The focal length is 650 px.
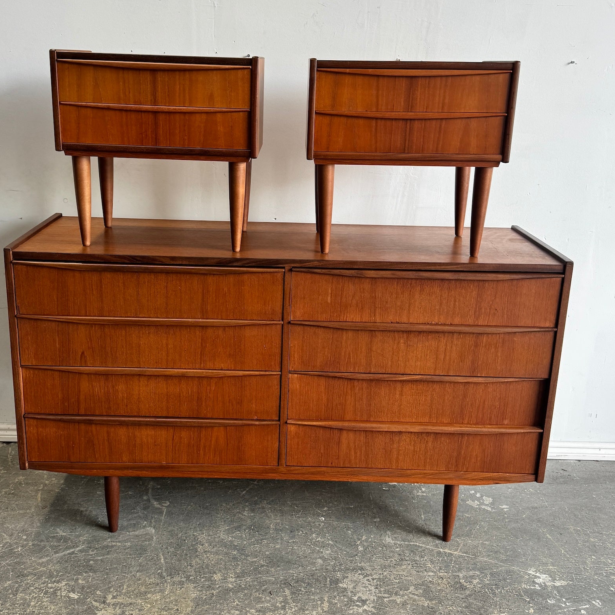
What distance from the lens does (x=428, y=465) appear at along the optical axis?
6.15 feet

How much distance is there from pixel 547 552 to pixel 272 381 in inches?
37.7

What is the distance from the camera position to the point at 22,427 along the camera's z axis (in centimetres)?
181

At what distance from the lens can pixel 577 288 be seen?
7.53 feet

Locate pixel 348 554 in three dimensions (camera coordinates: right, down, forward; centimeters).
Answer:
(12, 71, 190)

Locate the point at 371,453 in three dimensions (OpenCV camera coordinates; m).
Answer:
(0.18, 0.41, 1.86)

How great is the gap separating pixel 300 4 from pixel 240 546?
166cm

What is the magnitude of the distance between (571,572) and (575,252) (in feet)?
3.36

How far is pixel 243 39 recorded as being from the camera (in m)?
2.02

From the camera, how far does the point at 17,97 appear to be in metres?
2.07

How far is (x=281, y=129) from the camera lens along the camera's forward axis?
2.11m

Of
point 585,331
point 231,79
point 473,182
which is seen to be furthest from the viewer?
point 585,331

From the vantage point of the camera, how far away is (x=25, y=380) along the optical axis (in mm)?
1783

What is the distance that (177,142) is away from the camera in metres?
1.67

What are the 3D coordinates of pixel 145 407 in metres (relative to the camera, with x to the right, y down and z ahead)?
(-0.45, 0.28, 1.81)

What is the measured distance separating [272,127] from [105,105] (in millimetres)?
631

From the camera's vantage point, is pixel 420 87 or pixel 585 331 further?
pixel 585 331

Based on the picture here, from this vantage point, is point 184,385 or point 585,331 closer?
point 184,385

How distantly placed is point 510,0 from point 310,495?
1.71 metres

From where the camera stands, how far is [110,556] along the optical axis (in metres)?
1.84

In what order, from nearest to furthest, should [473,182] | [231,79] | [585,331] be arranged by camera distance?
1. [231,79]
2. [473,182]
3. [585,331]

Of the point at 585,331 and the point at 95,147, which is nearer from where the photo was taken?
the point at 95,147

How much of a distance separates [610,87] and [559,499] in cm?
136
